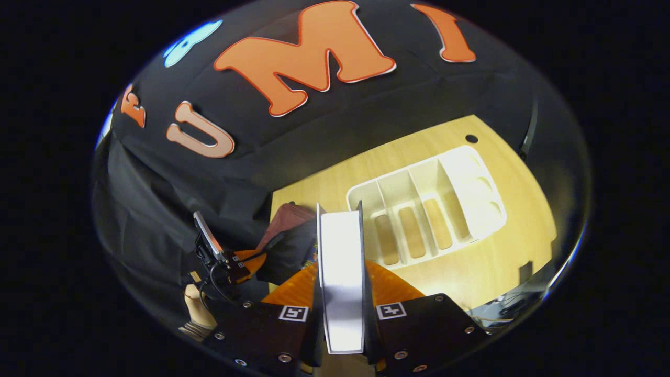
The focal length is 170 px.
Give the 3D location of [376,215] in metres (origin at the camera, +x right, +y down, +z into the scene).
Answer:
(0.132, 0.082, 0.524)

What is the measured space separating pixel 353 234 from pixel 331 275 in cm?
4.2

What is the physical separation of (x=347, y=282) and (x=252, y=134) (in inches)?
21.12

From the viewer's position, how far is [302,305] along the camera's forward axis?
7.7 cm

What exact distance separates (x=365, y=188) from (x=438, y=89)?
1.473 feet

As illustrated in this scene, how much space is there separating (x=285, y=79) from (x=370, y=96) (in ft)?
0.791

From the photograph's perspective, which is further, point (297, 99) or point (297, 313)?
point (297, 99)

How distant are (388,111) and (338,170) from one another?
35.6 centimetres

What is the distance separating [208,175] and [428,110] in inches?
35.34

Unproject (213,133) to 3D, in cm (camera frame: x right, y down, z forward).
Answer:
(-39.6, -22.0, 40.3)

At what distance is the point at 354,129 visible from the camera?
526 millimetres

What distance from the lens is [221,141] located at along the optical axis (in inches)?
17.52

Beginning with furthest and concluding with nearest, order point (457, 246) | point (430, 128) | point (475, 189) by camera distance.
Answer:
point (430, 128), point (457, 246), point (475, 189)

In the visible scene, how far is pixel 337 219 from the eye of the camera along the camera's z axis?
139 millimetres

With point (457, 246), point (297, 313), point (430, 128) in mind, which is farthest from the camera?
point (430, 128)

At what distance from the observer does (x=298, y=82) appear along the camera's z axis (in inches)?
12.76

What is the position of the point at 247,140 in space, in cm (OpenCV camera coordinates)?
(-29.6, -20.2, 48.3)

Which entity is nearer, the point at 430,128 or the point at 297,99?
the point at 297,99

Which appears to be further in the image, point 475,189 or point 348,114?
point 348,114

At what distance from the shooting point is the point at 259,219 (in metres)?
0.889

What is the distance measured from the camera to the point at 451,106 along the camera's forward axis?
0.430m

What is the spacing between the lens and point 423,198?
18.76 inches

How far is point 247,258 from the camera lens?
0.298m
